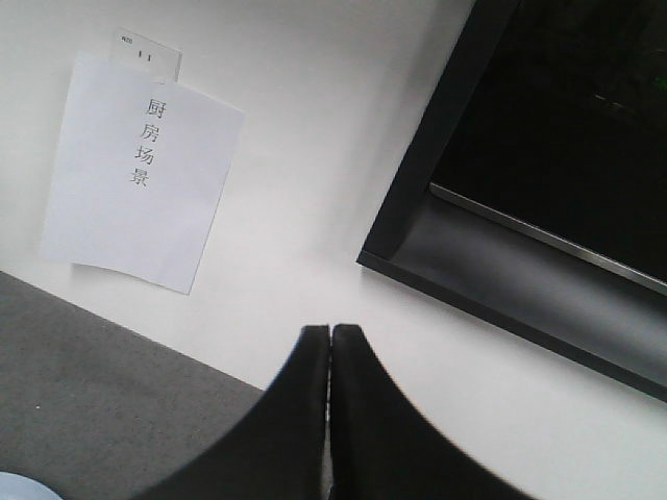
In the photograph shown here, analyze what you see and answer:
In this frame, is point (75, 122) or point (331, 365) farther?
point (75, 122)

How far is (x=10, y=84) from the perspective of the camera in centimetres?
70.2

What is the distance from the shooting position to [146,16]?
630 millimetres

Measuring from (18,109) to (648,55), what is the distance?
773 mm

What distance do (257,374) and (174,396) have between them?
0.409 ft

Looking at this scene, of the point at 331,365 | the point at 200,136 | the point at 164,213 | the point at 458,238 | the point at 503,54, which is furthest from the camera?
the point at 164,213

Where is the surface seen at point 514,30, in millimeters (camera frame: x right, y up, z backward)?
(181, 207, -533)

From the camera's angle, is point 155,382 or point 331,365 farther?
point 155,382

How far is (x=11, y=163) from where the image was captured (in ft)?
2.45

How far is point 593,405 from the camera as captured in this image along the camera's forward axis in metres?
0.69

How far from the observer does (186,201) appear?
27.94 inches

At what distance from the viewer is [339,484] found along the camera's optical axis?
0.298ft

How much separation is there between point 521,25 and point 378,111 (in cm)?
17.5

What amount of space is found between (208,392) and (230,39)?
0.49m

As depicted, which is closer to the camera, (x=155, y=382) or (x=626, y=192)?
(x=626, y=192)

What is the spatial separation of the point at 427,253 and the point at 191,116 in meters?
0.34

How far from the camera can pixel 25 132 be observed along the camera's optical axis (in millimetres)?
725

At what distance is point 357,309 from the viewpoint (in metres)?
0.72

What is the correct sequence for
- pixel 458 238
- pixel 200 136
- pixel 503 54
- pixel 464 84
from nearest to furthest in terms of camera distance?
pixel 464 84 < pixel 503 54 < pixel 458 238 < pixel 200 136

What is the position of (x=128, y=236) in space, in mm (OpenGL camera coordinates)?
(-294, -7, -731)

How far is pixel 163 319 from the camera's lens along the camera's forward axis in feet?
2.61

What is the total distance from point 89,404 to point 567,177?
0.66 m

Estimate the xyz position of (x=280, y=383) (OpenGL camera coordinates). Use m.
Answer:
(-0.010, -0.026, -0.089)
